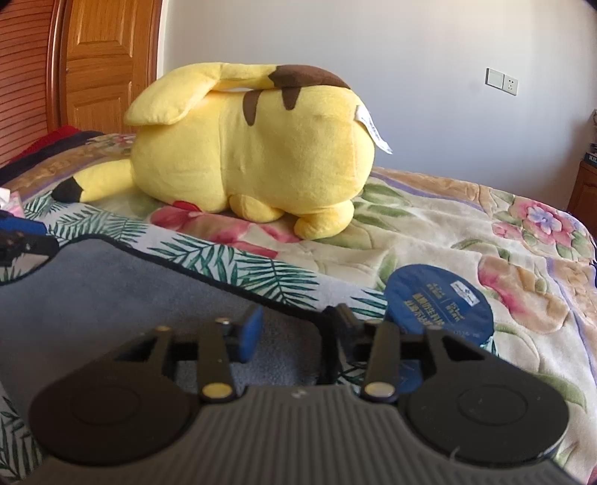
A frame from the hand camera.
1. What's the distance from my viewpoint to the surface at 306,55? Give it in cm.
105.4 centimetres
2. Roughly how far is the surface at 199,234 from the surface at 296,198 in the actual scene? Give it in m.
0.122 metres
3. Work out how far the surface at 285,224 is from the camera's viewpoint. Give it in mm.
362 millimetres
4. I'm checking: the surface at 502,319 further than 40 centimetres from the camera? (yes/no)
No
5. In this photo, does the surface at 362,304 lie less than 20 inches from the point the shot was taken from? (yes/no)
Yes
